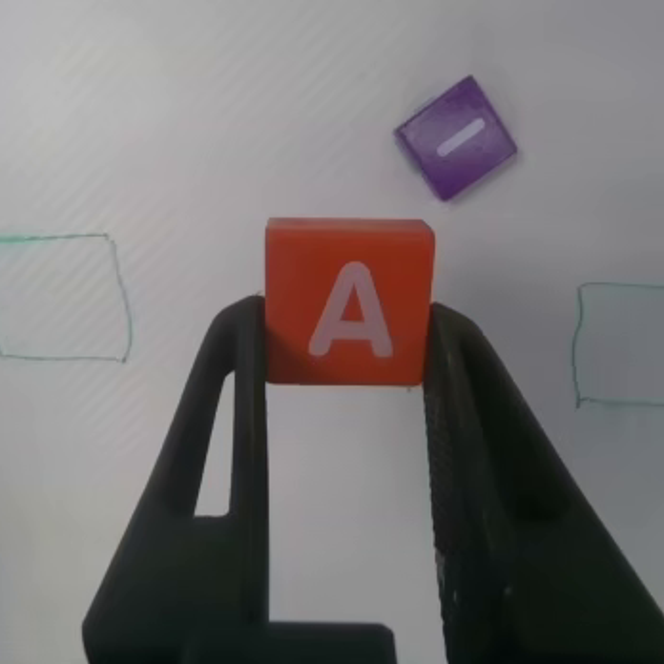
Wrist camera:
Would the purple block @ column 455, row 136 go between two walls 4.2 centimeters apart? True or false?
true
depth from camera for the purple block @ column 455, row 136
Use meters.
roughly 0.205 meters
